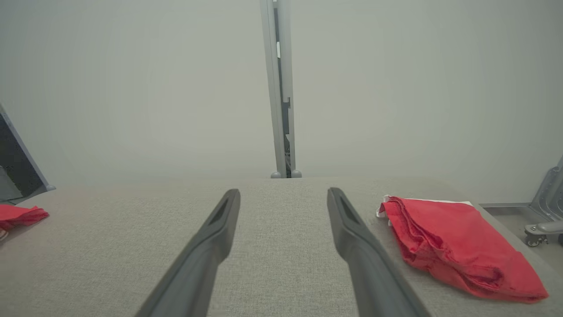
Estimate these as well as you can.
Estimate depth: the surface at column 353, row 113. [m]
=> 0.701 meters.
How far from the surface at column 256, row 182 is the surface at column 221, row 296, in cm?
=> 28.0 centimeters.
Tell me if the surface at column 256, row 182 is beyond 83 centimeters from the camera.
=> No.
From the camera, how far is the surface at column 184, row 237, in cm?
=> 33.8 centimeters.
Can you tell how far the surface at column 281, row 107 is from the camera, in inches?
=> 28.2 inches.
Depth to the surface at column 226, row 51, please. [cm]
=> 63.4 centimeters.
